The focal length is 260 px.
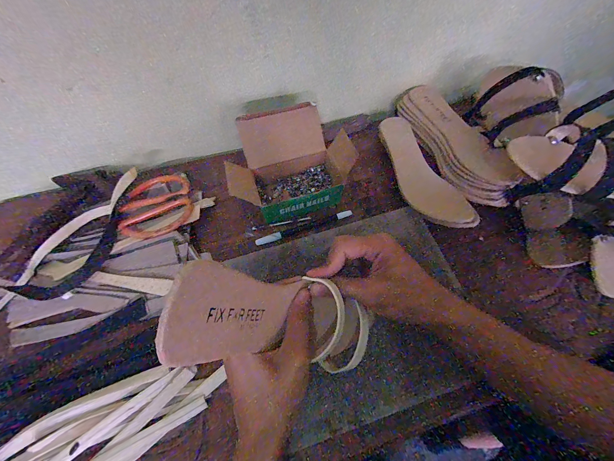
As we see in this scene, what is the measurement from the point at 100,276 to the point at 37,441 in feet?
0.528

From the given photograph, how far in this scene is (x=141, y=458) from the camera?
0.259 meters

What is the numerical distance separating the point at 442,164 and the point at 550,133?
12.5cm

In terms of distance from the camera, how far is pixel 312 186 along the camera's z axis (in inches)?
15.63

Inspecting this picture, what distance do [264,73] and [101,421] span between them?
0.487 metres

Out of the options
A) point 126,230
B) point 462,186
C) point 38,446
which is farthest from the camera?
point 462,186

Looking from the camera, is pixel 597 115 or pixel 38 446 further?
pixel 597 115

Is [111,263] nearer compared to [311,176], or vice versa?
[111,263]

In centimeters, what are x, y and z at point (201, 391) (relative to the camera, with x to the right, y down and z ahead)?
(-11.0, 16.8, 27.4)

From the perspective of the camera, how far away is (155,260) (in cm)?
33.0

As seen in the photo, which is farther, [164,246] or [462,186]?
[462,186]

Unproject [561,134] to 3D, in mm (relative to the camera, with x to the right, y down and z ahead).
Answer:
(307, -115, 316)

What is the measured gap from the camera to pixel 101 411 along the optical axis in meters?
0.265

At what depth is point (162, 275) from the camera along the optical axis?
32.8 cm

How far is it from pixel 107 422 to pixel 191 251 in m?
0.191

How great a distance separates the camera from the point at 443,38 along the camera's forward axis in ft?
1.355

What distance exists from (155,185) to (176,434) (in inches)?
12.47

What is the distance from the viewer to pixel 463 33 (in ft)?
1.297

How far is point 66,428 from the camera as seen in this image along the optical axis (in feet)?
0.848

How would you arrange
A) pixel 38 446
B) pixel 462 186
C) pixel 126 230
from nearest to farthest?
pixel 38 446
pixel 126 230
pixel 462 186

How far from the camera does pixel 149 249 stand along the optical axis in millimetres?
331

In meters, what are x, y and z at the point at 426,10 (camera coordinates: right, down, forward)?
(0.186, -0.342, 0.408)

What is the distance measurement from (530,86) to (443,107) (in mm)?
116
